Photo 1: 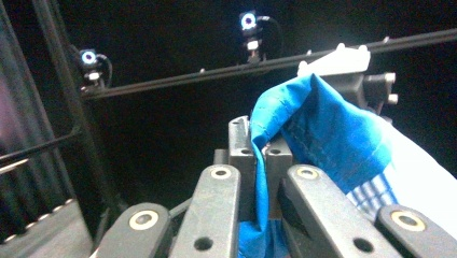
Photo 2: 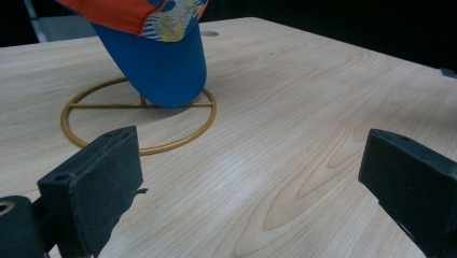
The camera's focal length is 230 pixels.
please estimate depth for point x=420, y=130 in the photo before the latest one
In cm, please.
91
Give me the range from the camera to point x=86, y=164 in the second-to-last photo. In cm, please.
136
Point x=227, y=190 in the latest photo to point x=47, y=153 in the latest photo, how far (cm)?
16
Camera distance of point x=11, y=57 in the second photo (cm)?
34
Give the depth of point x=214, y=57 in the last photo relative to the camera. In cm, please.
41
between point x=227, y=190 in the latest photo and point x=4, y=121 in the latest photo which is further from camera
point x=4, y=121 in the latest photo
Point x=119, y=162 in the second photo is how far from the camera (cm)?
8
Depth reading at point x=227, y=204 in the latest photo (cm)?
17
